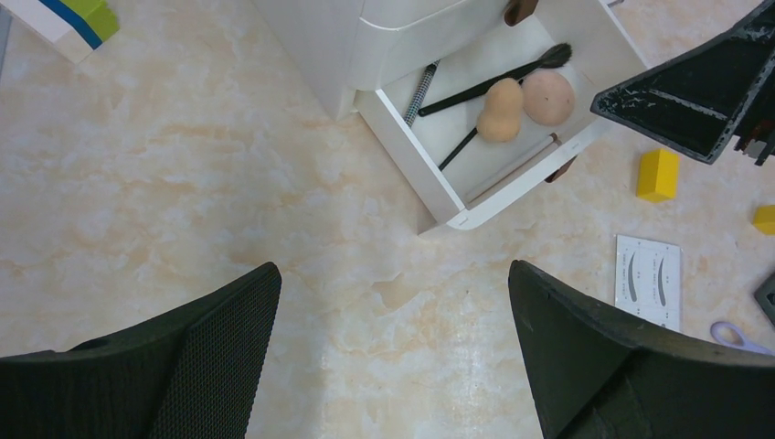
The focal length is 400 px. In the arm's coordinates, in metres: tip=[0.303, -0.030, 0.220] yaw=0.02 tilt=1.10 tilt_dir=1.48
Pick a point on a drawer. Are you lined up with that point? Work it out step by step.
Drawer: at (496, 171)
Spot straight below the gripper: (343, 291)
Offset right in the image: about 0.144 m
Offset up in the image: about 0.117 m
Image right, in the arm's axes = (cos(yaw), sin(yaw)) = (cos(0.02), sin(0.02)) = (1.000, 0.020)
Image up, in the arm's axes = (-sin(yaw), cos(yaw)) = (-0.020, 1.000)
Move = offset right * image right + offset up * image up = 0.144 * (1.000, 0.020) + 0.117 * (-0.020, 1.000) = (0.142, 0.120) m
Target = tip + move = (0.303, -0.030) + (0.142, 0.120) = (0.445, 0.090) m
Length of the move = sqrt(0.142^2 + 0.120^2) = 0.186 m
Lined up (within 0.02 m)? 0.186 >= 0.02, so no
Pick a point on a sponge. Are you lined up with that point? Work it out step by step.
Sponge: at (657, 177)
Spot straight below the gripper: (343, 291)
Offset right in the image: about 0.318 m
Offset up in the image: about 0.119 m
Image right, in the arm's axes = (cos(yaw), sin(yaw)) = (cos(0.02), sin(0.02)) = (1.000, 0.020)
Image up, in the arm's axes = (-sin(yaw), cos(yaw)) = (-0.020, 1.000)
Move = offset right * image right + offset up * image up = 0.318 * (1.000, 0.020) + 0.119 * (-0.020, 1.000) = (0.316, 0.125) m
Target = tip + move = (0.303, -0.030) + (0.316, 0.125) = (0.619, 0.095) m
Length of the move = sqrt(0.316^2 + 0.125^2) = 0.340 m
Lined up (within 0.02 m)? 0.340 >= 0.02, so no
